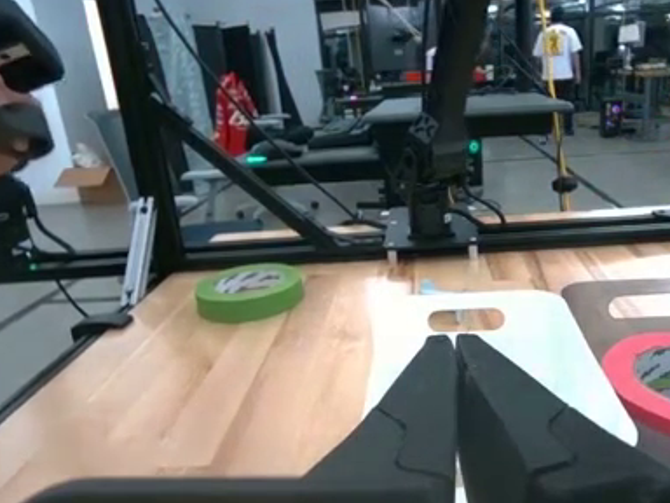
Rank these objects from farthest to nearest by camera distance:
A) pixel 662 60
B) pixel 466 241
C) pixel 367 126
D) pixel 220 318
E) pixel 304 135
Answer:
pixel 662 60 → pixel 304 135 → pixel 367 126 → pixel 466 241 → pixel 220 318

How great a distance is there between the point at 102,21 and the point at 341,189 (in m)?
0.651

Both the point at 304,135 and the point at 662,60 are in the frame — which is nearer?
the point at 304,135

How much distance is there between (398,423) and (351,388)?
0.405m

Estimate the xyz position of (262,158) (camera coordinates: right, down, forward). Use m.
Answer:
(-0.157, -0.208, 1.299)

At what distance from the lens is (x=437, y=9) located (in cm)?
64.3

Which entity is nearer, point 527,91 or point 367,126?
point 367,126

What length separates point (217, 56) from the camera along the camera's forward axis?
15.016ft

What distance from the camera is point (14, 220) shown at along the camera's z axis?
827mm

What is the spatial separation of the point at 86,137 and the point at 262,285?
4745 millimetres

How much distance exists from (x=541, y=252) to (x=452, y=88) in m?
0.243

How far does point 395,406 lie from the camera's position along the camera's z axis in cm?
7.3

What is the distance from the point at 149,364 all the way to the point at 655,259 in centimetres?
57.8

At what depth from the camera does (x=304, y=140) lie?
56.13 inches

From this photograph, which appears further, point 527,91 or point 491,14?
point 527,91

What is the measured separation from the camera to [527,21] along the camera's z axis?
1.441 metres

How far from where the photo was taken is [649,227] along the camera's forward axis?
72.0cm

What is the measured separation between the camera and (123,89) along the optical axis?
28.88 inches

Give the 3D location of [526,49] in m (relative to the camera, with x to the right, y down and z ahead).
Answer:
(0.511, -0.538, 1.468)

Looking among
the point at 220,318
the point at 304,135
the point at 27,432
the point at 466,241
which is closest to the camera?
the point at 27,432

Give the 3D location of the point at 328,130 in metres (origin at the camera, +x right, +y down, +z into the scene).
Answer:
(-0.010, -0.293, 1.392)

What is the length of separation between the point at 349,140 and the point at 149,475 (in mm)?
1041

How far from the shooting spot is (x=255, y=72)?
4.572 metres
